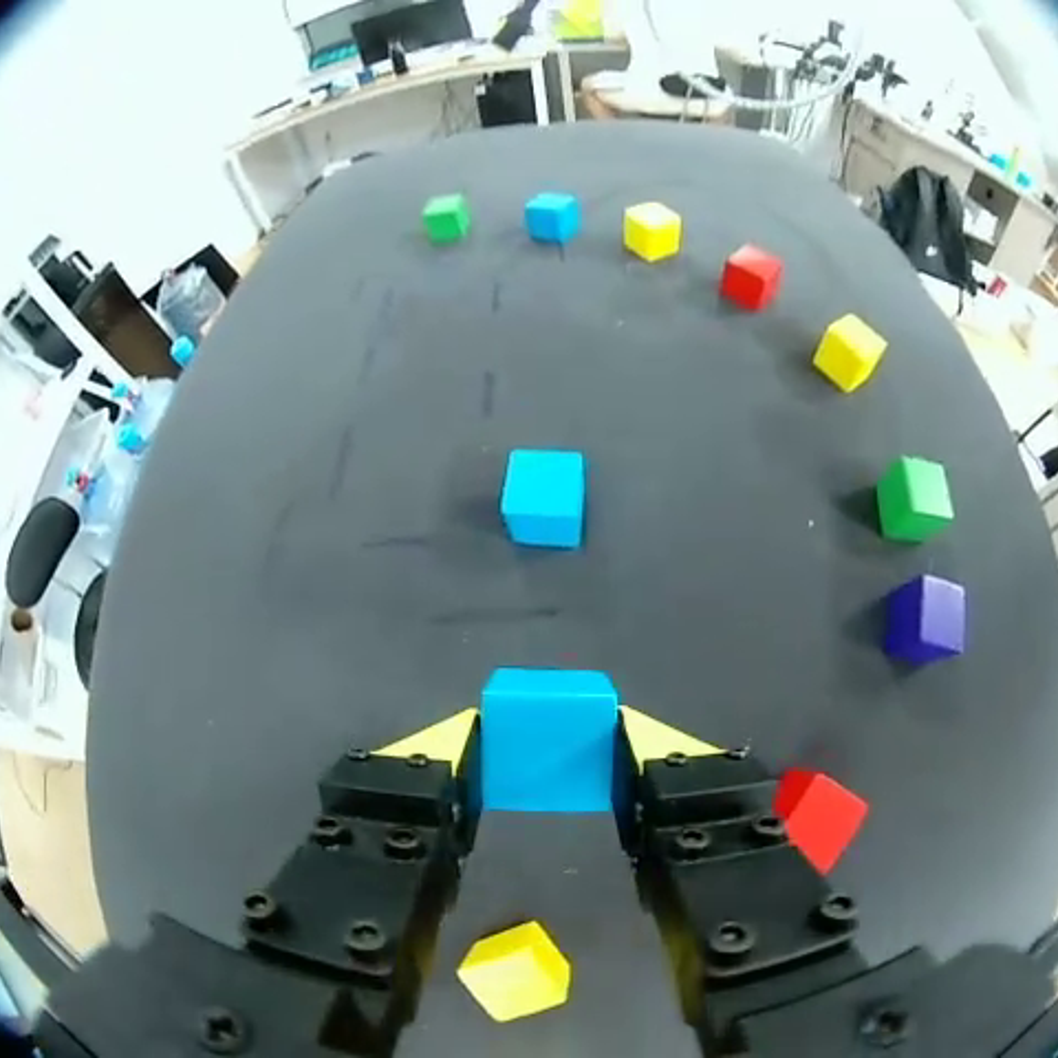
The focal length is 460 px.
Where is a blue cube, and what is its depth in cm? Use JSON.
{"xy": [541, 497], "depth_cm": 18.2}
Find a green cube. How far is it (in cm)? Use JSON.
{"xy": [913, 497], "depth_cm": 16.5}
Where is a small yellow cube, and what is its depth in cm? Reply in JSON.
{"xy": [649, 225], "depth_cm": 26.2}
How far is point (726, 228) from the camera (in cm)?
30.5
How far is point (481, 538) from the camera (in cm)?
21.1
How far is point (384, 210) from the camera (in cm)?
37.5
